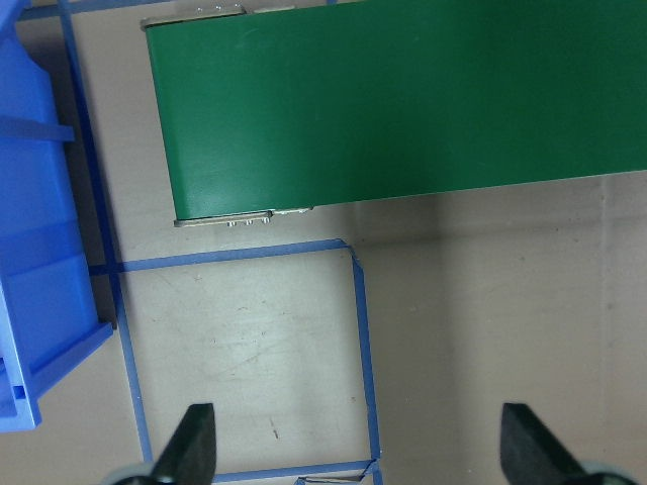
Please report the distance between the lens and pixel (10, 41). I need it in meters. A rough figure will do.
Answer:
roughly 0.37 m
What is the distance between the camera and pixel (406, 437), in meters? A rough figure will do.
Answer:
roughly 0.49 m
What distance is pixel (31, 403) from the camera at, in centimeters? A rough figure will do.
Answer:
roughly 34 cm
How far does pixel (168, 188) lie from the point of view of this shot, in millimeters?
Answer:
roughly 447 mm
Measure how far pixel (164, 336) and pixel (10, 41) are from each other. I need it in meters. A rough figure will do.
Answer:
roughly 0.29 m
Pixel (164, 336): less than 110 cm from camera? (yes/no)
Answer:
yes
